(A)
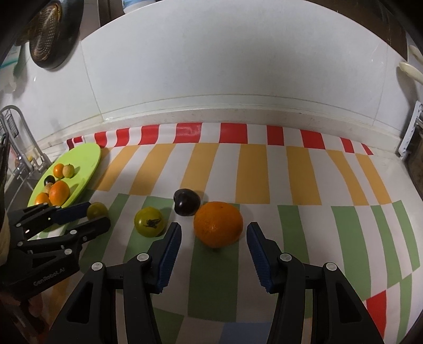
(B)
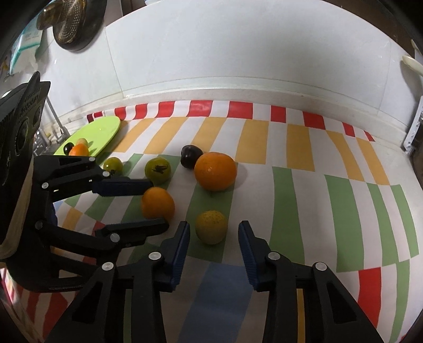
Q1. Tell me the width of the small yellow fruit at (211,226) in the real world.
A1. The physical width of the small yellow fruit at (211,226) comes out to 0.9 inches.

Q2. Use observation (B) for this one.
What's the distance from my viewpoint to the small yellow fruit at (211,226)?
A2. In camera coordinates, the small yellow fruit at (211,226) has a depth of 4.5 inches.

